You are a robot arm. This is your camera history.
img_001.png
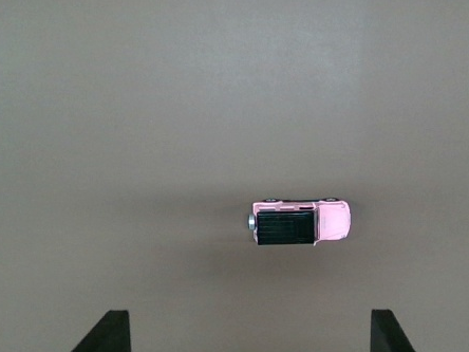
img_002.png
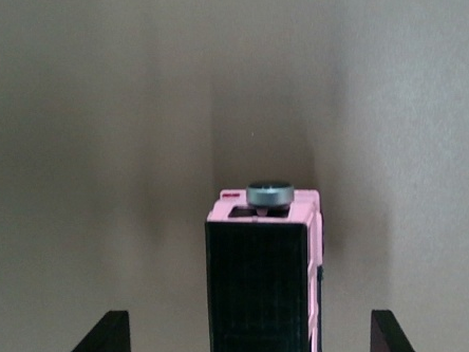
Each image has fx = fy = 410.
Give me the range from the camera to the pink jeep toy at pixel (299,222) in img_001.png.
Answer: Approximately 19.6 inches.
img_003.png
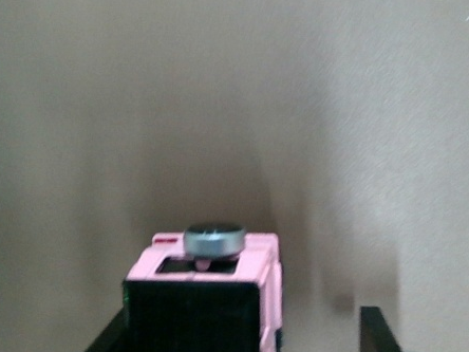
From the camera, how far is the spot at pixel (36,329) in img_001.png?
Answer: Approximately 23.7 inches.
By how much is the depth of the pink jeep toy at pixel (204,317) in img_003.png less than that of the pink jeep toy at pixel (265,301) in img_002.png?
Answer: 1.9 inches.
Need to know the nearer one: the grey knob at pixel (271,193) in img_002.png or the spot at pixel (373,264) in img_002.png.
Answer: The grey knob at pixel (271,193) in img_002.png.
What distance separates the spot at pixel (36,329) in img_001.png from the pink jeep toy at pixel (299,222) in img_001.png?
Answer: Approximately 15.7 inches.
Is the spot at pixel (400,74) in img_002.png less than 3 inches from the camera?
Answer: No.
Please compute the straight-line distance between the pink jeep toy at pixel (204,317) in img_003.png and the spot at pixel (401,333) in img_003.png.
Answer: Approximately 3.6 inches.
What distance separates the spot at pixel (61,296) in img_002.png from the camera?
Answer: Approximately 9.9 inches.
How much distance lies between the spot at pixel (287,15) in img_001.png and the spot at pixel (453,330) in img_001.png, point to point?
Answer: Approximately 19.2 inches.
